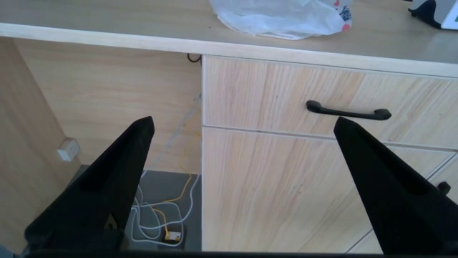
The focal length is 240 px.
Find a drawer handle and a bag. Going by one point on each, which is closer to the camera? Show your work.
Drawer handle: at (382, 115), depth ≈ 35.9 cm
Bag: at (283, 18), depth ≈ 31.4 cm
Compare the depths: 31.4 < 35.9
Closer to the camera: bag
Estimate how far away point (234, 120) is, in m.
0.388
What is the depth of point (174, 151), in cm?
117.4
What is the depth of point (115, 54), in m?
0.845
